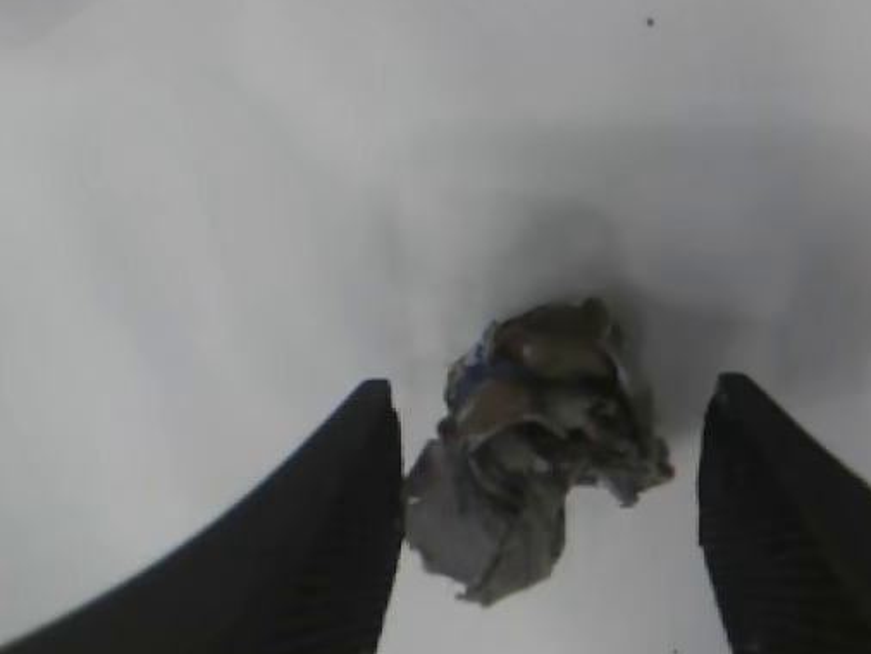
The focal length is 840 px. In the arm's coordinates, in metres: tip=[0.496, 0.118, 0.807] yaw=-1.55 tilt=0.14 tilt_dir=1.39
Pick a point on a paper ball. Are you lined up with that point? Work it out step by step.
Paper ball: pixel (536, 465)
Spot straight below the gripper: (546, 400)
Gap right in the image ≈ 0.000 m
Gap up in the image ≈ -0.002 m
Image right, in the arm's axes = (cos(yaw), sin(yaw)) = (cos(-1.55), sin(-1.55)) = (0.021, -1.000)
Image up, in the arm's axes = (-sin(yaw), cos(yaw)) = (1.000, 0.021)
Move = gap right × image right + gap up × image up = 0.000 × (0.021, -1.000) + (-0.002) × (1.000, 0.021) = (-0.002, 0.000) m
New position = tip + move = (0.496, 0.118) + (-0.002, 0.000) = (0.494, 0.118) m
Distance to move = √((-0.002)² + 0.000²) = 0.002 m
Lined up (within 0.02 m)? 0.002 < 0.02, so yes
